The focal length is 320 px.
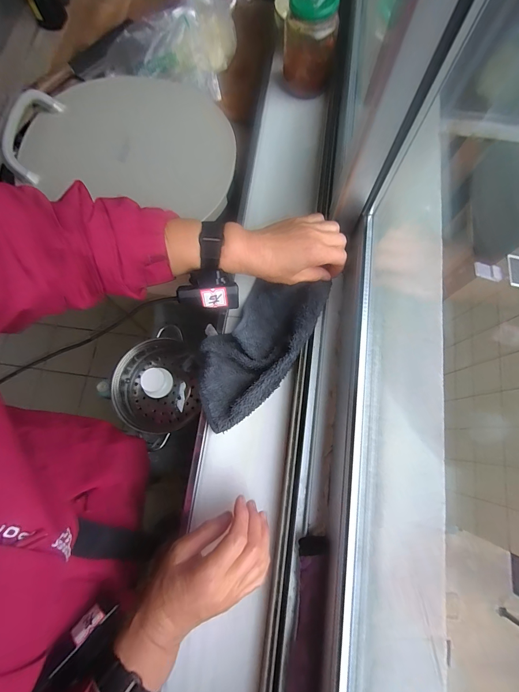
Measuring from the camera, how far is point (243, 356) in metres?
0.428

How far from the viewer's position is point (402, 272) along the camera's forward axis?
15.57 inches

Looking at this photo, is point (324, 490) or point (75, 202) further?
point (324, 490)

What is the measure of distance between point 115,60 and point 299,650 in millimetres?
1020

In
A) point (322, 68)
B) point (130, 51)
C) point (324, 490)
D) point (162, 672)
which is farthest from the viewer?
point (130, 51)

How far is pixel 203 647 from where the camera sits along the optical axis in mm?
366

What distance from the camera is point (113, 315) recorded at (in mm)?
1423

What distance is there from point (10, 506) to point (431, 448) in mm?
453

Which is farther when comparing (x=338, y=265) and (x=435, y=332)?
(x=435, y=332)

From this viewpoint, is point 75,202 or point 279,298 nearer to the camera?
point 75,202

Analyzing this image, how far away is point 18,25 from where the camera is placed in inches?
70.60

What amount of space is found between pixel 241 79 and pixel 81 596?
979mm

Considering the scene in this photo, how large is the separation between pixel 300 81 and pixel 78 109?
38.2 cm

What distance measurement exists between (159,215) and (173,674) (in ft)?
1.667

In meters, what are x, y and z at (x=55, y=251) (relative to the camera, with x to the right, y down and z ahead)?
(-0.190, -0.088, 0.299)

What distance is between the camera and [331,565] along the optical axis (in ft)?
1.086

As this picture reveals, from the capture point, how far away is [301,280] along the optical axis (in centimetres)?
39.7

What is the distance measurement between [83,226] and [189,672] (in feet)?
1.615

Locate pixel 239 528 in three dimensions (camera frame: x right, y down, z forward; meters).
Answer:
(-0.020, 0.176, 0.311)

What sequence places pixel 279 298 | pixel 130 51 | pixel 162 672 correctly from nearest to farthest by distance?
pixel 162 672, pixel 279 298, pixel 130 51

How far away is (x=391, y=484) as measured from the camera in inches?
16.85

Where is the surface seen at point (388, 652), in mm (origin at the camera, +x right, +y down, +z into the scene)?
(151, 357, 375)

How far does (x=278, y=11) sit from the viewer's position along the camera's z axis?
1.772ft
